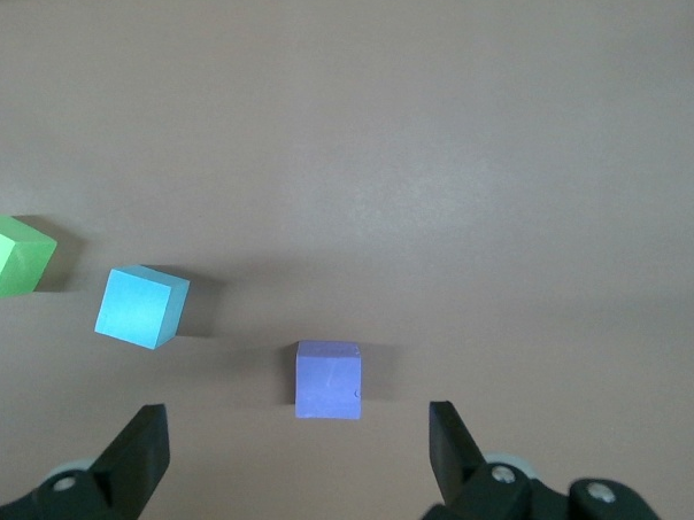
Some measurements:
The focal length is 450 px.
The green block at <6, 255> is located 38 cm from the end effector's fingertips.
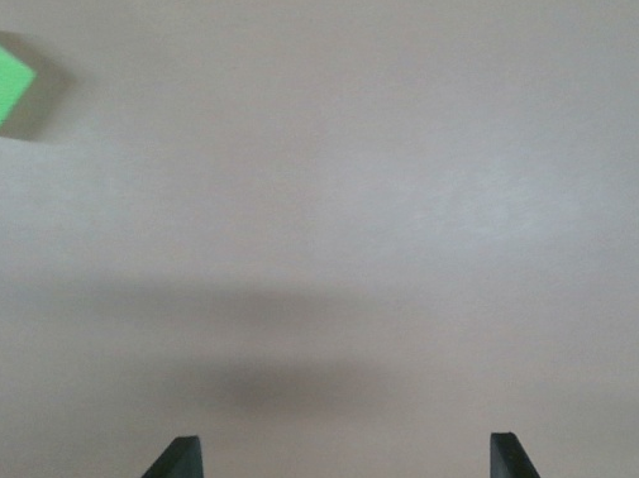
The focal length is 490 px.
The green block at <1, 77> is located 39 cm from the end effector's fingertips.
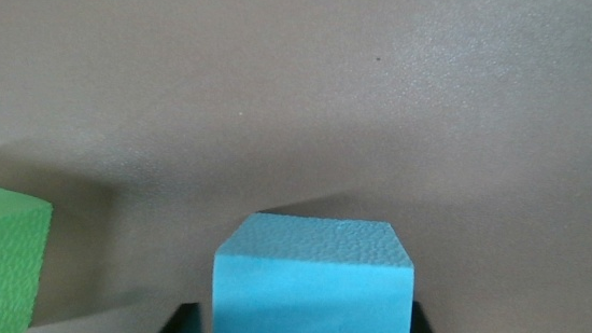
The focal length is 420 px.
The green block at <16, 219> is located 12 cm from the end effector's fingertips.
